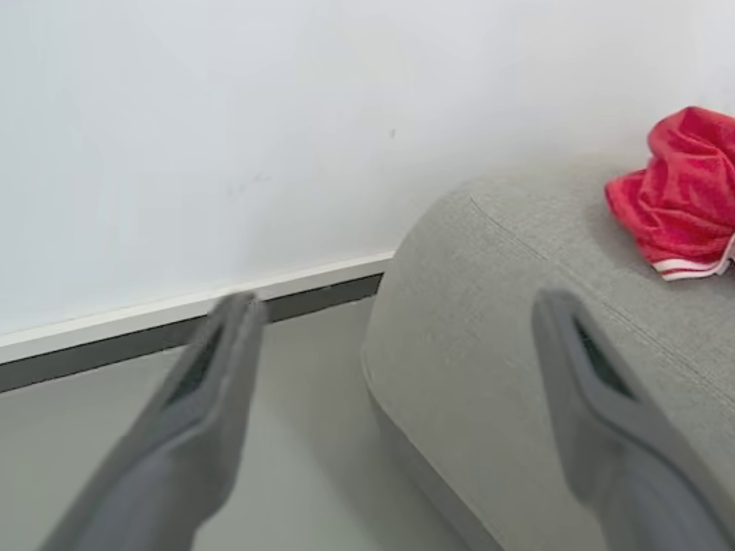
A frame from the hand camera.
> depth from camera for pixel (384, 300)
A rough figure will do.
Around 0.62 m
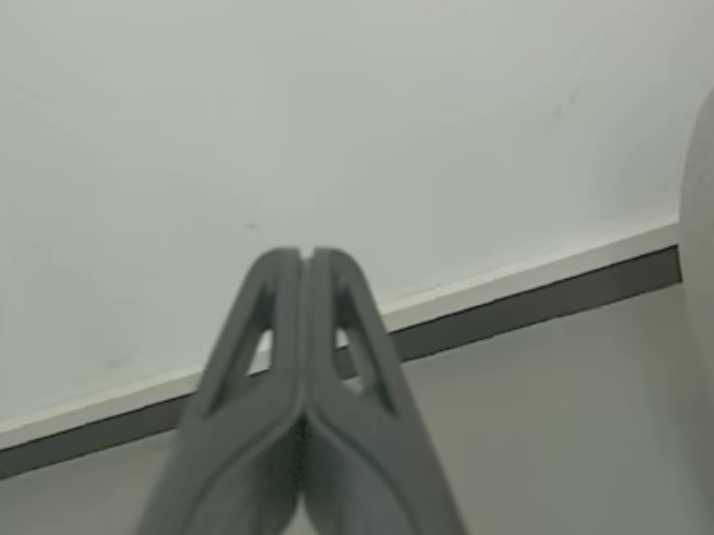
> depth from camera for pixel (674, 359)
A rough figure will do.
Around 0.76 m
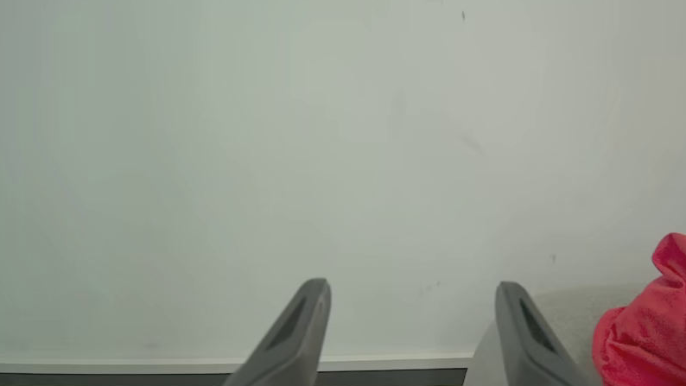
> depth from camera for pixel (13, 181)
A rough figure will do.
Around 0.70 m
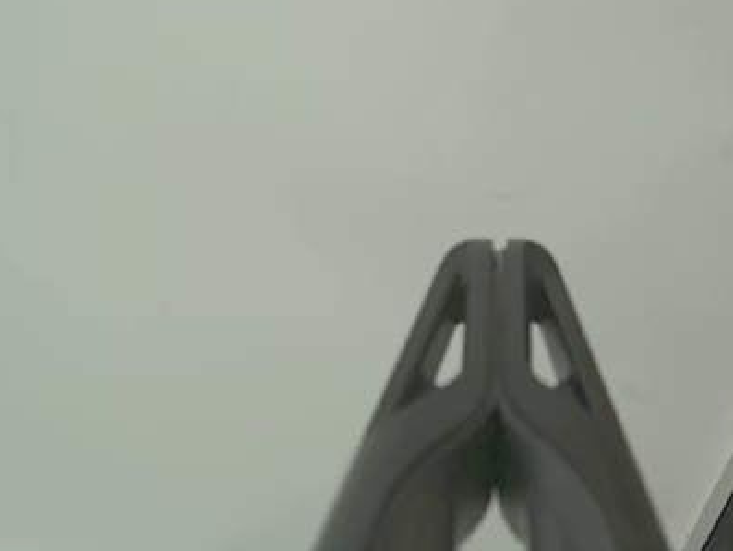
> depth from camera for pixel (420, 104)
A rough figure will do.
Around 0.71 m
